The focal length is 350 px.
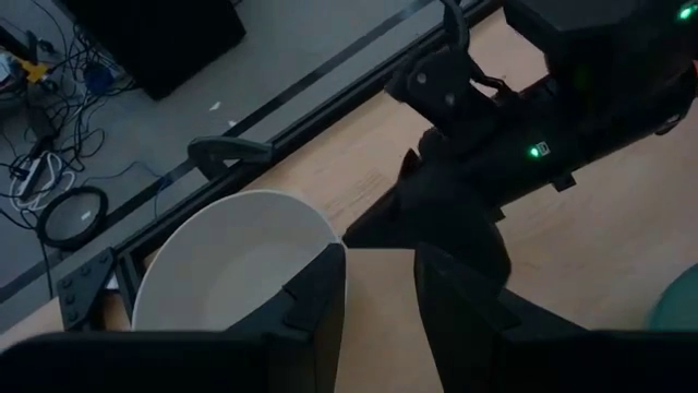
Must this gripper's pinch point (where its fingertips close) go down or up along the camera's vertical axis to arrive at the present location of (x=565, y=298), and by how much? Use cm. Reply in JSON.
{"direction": "down", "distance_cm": 5.6}

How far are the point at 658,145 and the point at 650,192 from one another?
2.08 inches

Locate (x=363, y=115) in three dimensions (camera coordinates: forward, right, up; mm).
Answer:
(410, 14, 98)

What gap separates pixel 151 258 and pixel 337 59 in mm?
1470

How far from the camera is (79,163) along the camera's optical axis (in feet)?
5.55

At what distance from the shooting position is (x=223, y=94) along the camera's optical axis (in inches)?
67.19

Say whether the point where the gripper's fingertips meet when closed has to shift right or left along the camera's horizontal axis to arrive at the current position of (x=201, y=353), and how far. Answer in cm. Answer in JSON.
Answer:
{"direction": "left", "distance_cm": 2.5}

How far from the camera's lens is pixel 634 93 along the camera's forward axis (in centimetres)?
15.9

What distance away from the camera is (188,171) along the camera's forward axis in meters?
1.49

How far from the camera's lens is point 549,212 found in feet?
1.00

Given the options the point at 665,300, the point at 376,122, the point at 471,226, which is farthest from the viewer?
the point at 376,122

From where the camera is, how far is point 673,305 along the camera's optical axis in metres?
0.20

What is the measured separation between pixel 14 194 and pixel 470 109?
7.315ft

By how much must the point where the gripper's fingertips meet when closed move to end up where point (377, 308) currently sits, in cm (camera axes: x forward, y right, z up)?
(18.4, 1.2, -7.1)

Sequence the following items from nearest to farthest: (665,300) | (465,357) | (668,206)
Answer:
(465,357), (665,300), (668,206)

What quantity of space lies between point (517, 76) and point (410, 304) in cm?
27.9

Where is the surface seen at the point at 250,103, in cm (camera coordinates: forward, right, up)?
(163.0, -46.8, 44.6)

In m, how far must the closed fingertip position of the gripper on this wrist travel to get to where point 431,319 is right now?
0.02

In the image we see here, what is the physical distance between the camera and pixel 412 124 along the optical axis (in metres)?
0.39

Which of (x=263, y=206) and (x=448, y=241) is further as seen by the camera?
(x=263, y=206)

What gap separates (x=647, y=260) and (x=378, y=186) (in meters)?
0.23

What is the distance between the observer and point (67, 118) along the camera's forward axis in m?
1.90

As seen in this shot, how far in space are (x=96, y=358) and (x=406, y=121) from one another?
380 mm

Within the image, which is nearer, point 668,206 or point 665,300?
point 665,300

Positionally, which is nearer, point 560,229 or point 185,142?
point 560,229

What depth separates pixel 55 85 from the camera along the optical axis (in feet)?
6.54

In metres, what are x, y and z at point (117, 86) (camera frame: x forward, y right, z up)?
(1.943, -1.303, 0.627)
